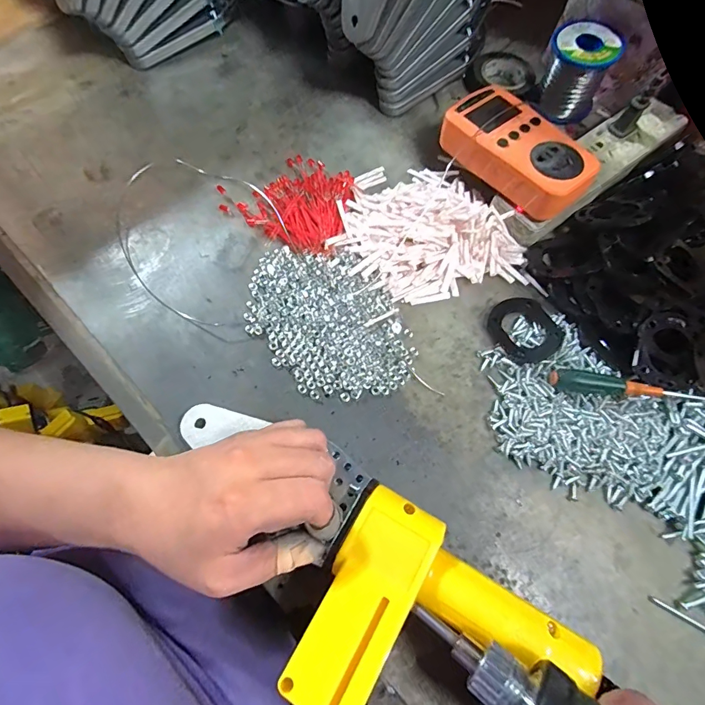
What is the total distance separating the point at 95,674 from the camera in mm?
185

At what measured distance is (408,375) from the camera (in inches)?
12.76

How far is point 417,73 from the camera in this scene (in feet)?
1.316

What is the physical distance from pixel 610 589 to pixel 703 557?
7.0cm

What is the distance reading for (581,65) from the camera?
383 millimetres

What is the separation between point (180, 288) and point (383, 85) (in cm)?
28.2

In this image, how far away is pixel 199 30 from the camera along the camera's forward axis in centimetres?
44.0

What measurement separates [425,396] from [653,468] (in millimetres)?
168

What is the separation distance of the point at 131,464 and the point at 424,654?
0.215 m

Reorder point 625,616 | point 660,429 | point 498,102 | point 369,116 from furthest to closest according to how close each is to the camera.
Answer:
point 369,116
point 498,102
point 660,429
point 625,616

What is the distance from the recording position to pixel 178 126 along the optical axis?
0.417 m

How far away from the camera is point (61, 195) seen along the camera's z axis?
379 millimetres

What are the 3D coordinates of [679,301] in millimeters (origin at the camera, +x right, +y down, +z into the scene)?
(254, -40, 318)

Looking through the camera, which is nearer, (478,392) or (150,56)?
(478,392)

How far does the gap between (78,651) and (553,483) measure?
293 mm

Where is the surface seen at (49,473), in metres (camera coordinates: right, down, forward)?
(-0.182, 0.073, 0.249)

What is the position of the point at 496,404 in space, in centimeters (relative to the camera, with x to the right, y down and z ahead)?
(11.1, 4.0, 31.7)

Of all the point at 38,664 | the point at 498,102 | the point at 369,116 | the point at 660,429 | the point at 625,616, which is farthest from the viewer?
the point at 369,116

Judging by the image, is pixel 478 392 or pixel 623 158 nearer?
pixel 478 392

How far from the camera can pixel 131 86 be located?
1.426ft

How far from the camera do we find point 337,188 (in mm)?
379

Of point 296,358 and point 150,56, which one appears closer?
point 296,358

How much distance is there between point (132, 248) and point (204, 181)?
91 mm
